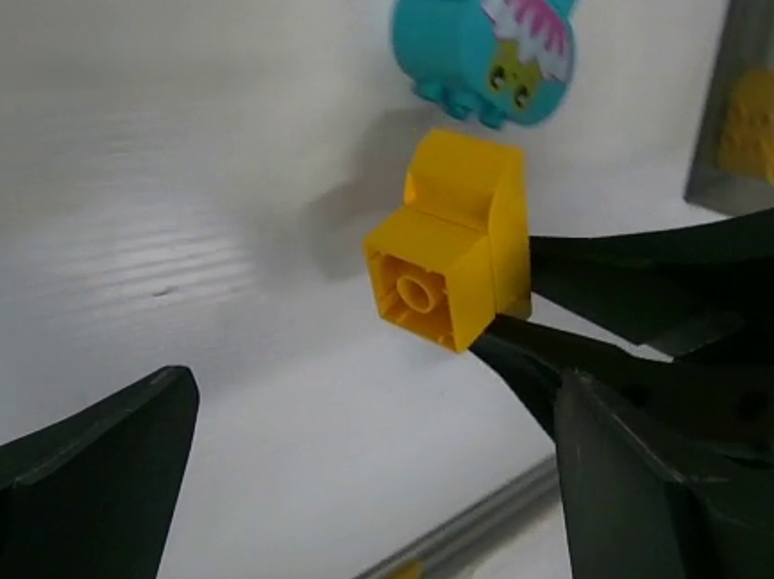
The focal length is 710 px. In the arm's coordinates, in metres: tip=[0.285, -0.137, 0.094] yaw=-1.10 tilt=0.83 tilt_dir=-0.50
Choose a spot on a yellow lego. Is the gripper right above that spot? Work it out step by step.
Yellow lego: pixel (449, 256)
Going straight down, the gripper lands at: (177, 270)
Error right in the image ≈ 0.050 m
Error up in the image ≈ 0.009 m
Image right, in the arm's axes = (cos(yaw), sin(yaw)) = (cos(-1.10), sin(-1.10)) = (0.454, -0.891)
Image up, in the arm's axes = (-sin(yaw), cos(yaw)) = (0.891, 0.454)
Move = error right × image right + error up × image up = 0.050 × (0.454, -0.891) + 0.009 × (0.891, 0.454) = (0.031, -0.040) m
Goal = tip + move = (0.285, -0.137) + (0.031, -0.040) = (0.316, -0.177) m
Distance to move = √(0.031² + (-0.040)²) = 0.051 m
Lined up (within 0.02 m)? 0.051 ≥ 0.02, so no
